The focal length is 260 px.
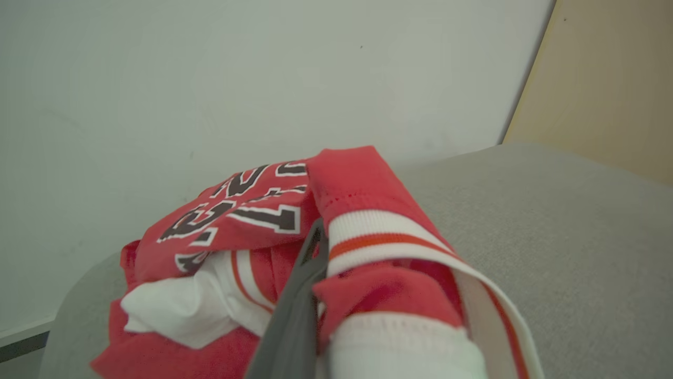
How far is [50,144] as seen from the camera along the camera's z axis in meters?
0.34

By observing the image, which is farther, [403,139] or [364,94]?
[403,139]

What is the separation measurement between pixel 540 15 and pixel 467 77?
0.24 metres

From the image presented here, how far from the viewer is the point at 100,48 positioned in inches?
12.88

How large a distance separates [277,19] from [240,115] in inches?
6.69

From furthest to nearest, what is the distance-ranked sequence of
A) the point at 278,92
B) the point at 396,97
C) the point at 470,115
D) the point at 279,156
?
1. the point at 470,115
2. the point at 396,97
3. the point at 279,156
4. the point at 278,92

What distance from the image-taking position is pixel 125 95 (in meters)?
0.37

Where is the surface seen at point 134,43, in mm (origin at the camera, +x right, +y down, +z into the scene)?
(-282, -233, 344)

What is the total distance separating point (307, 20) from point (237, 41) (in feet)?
0.43

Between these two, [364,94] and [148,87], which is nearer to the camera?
[148,87]

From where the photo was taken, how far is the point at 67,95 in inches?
13.05

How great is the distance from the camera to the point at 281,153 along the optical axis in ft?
1.78

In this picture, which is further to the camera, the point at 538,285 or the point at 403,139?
the point at 403,139

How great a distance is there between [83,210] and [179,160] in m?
0.17

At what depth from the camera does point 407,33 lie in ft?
1.83

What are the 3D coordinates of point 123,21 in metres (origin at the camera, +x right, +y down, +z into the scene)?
(-0.286, -0.253, 0.326)

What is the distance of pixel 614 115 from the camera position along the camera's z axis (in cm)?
65.2

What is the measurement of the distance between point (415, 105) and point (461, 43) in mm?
195

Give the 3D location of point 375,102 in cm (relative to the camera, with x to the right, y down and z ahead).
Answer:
(9.4, -25.2, 60.2)

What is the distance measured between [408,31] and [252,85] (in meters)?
0.37

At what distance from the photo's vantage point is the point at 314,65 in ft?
1.60

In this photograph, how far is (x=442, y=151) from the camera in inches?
32.59

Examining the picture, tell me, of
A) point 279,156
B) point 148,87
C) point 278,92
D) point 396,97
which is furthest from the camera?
point 396,97
